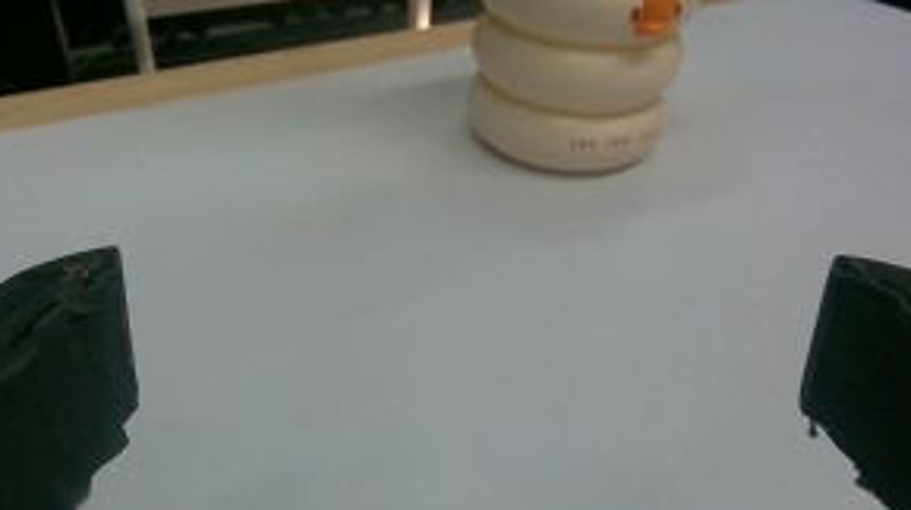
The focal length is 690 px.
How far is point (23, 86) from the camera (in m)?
1.607
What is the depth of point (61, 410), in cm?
7.0
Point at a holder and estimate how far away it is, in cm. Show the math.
Pixel: (581, 48)
Edge pixels: (473, 42), (681, 53)
Span in the image = sqrt((681 - 473)**2 + (53 - 42)**2) = 208 px
Physical span ~ 9.7 cm
Distance from the camera = focal length * physical span / span in the image = 690 * 9.7 / 208 = 32.2 cm
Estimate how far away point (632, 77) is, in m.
0.307
